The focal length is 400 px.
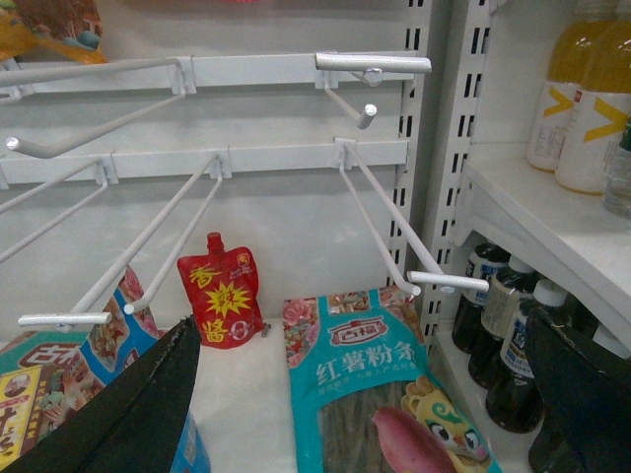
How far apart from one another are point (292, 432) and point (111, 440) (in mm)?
420

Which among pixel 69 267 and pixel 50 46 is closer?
pixel 50 46

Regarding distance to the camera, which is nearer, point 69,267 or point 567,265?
point 567,265

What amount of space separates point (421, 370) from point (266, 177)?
0.299m

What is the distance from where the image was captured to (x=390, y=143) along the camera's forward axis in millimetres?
475

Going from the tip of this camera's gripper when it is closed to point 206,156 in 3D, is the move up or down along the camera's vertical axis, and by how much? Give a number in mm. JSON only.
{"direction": "up", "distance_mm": 128}

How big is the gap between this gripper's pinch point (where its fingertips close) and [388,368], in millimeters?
385

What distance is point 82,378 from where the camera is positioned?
0.289 meters

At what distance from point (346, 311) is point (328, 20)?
375mm

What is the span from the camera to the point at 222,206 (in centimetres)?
51.5

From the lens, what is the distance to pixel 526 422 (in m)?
0.488

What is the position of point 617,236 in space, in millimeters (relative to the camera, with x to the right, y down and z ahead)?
(251, -10, 338)

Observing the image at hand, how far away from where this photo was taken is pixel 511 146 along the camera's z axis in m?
0.518

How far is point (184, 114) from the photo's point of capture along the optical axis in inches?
17.47

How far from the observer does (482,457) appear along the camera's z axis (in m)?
0.387

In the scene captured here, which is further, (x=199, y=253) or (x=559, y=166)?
(x=199, y=253)

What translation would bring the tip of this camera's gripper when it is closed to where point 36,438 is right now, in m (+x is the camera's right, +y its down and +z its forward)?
(-0.186, 0.095, 0.144)

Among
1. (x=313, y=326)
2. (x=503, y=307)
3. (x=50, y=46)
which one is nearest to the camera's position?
(x=50, y=46)

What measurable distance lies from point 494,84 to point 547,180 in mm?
135

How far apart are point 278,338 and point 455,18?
47.4cm

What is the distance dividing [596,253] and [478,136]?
0.820 feet

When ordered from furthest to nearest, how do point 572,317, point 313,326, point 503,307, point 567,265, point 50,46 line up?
point 313,326 → point 503,307 → point 572,317 → point 50,46 → point 567,265

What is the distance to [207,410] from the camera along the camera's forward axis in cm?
47.4

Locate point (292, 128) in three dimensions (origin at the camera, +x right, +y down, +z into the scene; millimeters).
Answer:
(-38, -142, 468)

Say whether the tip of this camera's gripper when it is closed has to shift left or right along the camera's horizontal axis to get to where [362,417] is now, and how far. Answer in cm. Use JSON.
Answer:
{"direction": "right", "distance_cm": 3.1}

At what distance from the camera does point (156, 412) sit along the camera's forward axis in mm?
77

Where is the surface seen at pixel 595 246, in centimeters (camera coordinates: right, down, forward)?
(22.1, -0.2, 32.2)
